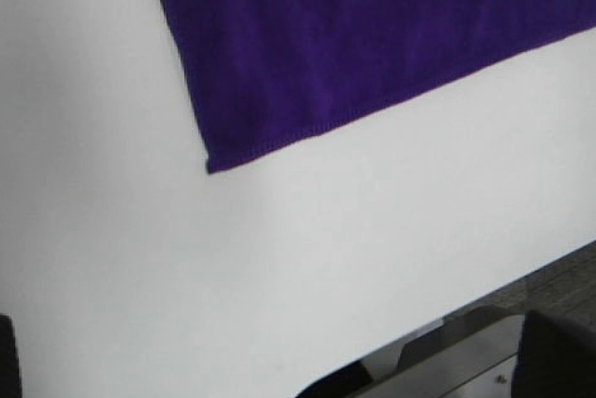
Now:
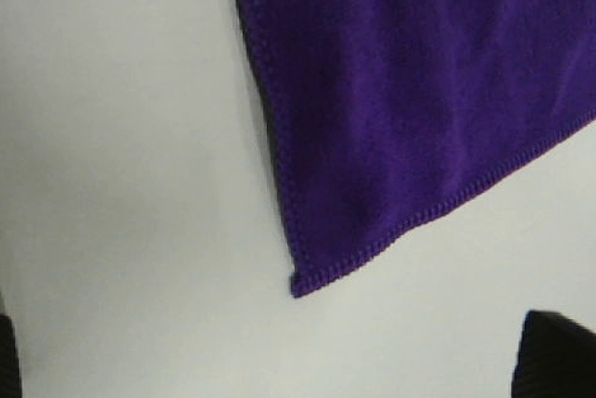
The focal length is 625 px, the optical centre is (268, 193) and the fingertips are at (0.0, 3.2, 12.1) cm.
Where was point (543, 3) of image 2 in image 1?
out of view
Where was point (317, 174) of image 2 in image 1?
[215, 96]
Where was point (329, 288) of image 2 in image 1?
[234, 170]
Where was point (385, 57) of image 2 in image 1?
[256, 28]
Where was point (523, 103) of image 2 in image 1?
[376, 65]
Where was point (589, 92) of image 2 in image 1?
[438, 62]
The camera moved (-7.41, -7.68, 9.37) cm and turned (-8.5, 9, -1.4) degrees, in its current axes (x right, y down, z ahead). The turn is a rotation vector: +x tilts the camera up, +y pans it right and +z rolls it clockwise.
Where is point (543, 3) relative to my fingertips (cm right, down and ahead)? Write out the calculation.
In image 1: out of view, so can't triangulate
Depth by eye ≈ 19.4 cm
Right of the camera ≈ 8.4 cm
Down from the camera ≈ -5.8 cm
Offset = (right, down, depth) − fingertips = (8.4, -5.8, 19.4) − (0.0, 3.2, 12.1) = (8.4, -9.0, 7.3) cm
Would the fingertips close on that exact spot? no
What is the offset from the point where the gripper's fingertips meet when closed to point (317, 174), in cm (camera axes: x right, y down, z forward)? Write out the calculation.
In image 1: (215, 96)
Lens distortion: small
Without the rotation = (215, 96) rotated by (8.5, -9, 1.4) degrees = (114, -9)
Disparity in x = 114 − 317 = -203 px
Pixels from centre = 114 − 268 = -154 px
Depth = (focal length × move right − pixels from centre × move ahead) / disparity = (625 × (-7.41) − (-154) × 9.37) / (-203) = (-4631.25 − (-1442.98)) / (-203) = -3188.27 / (-203) = 15.7 cm
Right of the camera = (x − centre x) × depth / focal length = (317 − 268) × 15.7 / 625 = 1.2 cm
Down from the camera = (y − centre y) × depth / focal length = (174 − 193) × 15.7 / 625 = -0.5 cm
Offset = (right, down, depth) − fingertips = (1.2, -0.5, 15.7) − (0.0, 3.2, 12.1) = (1.2, -3.7, 3.6) cm
Would the fingertips close on that exact spot? no
